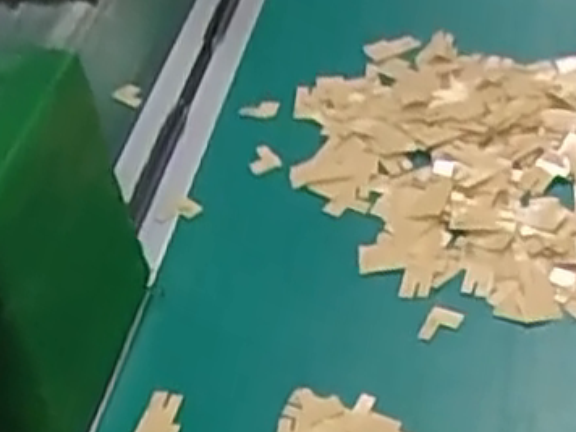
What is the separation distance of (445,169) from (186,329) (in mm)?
135

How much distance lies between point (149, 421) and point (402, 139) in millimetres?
183

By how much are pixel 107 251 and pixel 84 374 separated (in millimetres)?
51

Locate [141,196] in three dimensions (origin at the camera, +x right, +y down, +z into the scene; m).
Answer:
(-0.065, -0.008, 0.510)

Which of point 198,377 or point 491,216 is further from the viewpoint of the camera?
point 491,216

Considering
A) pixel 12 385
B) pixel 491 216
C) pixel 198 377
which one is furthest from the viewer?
pixel 491 216

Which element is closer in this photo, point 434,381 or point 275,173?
point 434,381

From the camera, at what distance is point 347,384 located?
15.69 inches

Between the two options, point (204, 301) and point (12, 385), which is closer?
point (12, 385)

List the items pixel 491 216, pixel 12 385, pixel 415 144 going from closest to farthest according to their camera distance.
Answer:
1. pixel 12 385
2. pixel 491 216
3. pixel 415 144

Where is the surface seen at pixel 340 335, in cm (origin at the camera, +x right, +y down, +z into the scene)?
(2.0, 4.5, 41.4)

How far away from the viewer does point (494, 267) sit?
1.405 feet

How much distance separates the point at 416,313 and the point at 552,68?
0.176 metres

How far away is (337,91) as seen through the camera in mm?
543

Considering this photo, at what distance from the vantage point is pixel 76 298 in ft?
1.296

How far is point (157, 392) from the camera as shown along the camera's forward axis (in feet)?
1.336

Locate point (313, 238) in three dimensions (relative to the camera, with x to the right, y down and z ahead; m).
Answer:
(0.011, 0.010, 0.465)

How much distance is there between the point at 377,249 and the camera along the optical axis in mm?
450

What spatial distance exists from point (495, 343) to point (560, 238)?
0.197 ft

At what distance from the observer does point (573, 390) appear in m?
0.375

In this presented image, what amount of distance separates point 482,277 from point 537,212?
0.147 ft

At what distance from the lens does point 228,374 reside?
41.0cm

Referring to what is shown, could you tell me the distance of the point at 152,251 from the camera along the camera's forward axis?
0.478 meters
